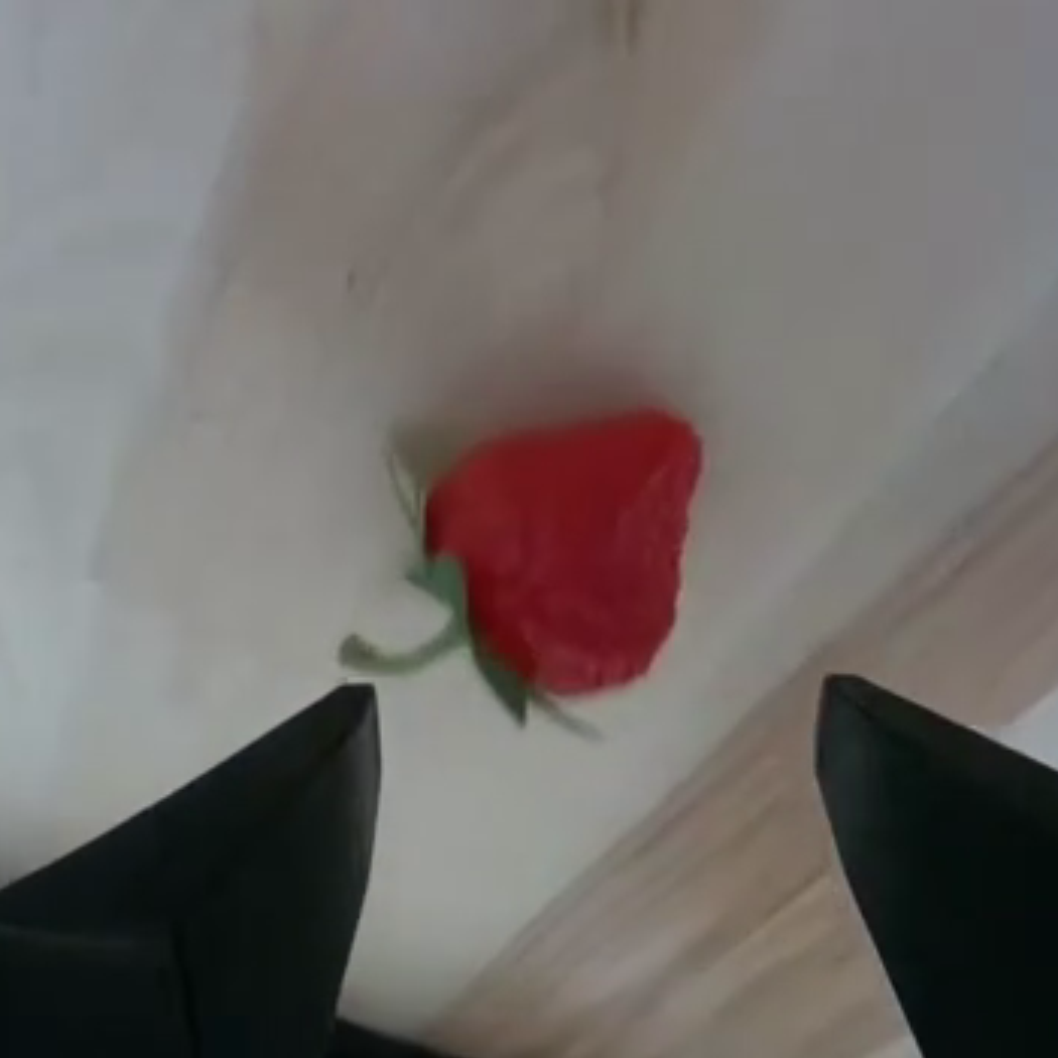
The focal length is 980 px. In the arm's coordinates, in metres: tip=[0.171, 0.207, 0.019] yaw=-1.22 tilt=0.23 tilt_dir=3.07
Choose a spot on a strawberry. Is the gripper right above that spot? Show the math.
Strawberry: at (557, 509)
Spot straight below the gripper: (593, 708)
Gap right in the picture ≈ -0.005 m
Gap up in the picture ≈ 0.023 m
Picture right, in the arm's axes = (cos(yaw), sin(yaw)) = (cos(-1.22), sin(-1.22)) = (0.344, -0.939)
Picture up, in the arm's axes = (-sin(yaw), cos(yaw)) = (0.939, 0.344)
Move = gap right × picture right + gap up × picture up = -0.005 × (0.344, -0.939) + 0.023 × (0.939, 0.344) = (0.020, 0.013) m
New position = tip + move = (0.171, 0.207) + (0.020, 0.013) = (0.191, 0.220) m
Length of the move = √(0.020² + 0.013²) = 0.024 m
Lined up (within 0.02 m)? 0.024 ≥ 0.02, so no
